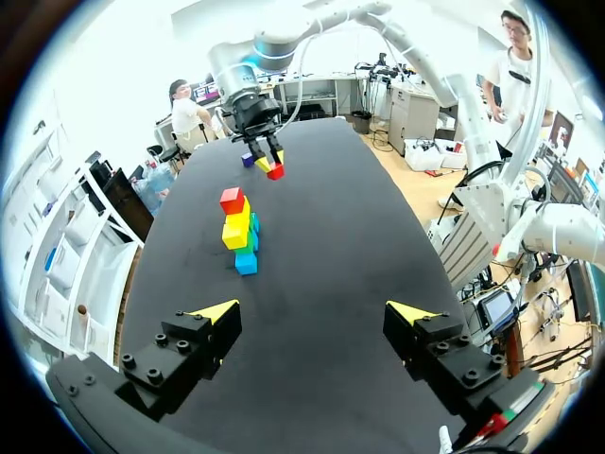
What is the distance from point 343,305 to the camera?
0.949 feet

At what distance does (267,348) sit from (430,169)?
2114 millimetres

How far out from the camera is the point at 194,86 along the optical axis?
1.88 metres

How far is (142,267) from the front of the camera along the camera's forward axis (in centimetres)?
36.0

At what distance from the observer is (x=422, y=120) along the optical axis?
1553 millimetres

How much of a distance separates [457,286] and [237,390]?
78.8 cm

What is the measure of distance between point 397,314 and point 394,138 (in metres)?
2.31

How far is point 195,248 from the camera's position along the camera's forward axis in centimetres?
38.5

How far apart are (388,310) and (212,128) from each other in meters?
2.26

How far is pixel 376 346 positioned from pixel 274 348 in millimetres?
149

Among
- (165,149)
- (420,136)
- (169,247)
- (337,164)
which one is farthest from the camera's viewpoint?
(165,149)

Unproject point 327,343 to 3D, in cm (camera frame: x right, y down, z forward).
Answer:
(2.3, 16.1, 25.4)

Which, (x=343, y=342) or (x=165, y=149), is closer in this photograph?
(x=343, y=342)

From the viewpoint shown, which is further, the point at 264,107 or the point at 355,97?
the point at 355,97

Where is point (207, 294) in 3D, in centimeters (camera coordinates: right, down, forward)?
(-19.0, 11.5, 31.5)

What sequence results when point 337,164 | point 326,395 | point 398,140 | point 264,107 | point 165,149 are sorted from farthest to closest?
point 165,149, point 398,140, point 337,164, point 264,107, point 326,395

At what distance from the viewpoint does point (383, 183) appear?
46.5cm

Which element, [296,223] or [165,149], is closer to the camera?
[296,223]

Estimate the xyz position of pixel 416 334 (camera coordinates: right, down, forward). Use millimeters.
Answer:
(44, 43, 67)

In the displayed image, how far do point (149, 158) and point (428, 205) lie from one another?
2905mm

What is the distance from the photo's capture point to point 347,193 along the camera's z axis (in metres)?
0.45

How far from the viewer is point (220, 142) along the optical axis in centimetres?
75.0

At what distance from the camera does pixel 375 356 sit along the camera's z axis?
23.3 centimetres
